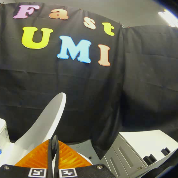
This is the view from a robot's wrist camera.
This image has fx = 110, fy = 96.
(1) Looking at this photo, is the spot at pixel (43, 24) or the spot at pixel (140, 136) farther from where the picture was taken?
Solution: The spot at pixel (43, 24)
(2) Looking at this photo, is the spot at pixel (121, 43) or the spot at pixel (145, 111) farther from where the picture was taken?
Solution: The spot at pixel (121, 43)
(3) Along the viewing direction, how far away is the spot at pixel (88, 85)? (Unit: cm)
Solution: 116.8 cm
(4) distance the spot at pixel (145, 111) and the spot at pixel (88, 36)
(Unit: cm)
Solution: 115.1 cm
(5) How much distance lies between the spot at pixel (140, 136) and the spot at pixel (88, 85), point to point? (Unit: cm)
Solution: 80.2 cm
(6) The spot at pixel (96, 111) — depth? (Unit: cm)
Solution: 127.4 cm
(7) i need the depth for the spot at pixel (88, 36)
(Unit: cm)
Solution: 116.8 cm
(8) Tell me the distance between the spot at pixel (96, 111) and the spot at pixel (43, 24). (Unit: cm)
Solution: 136.1 cm
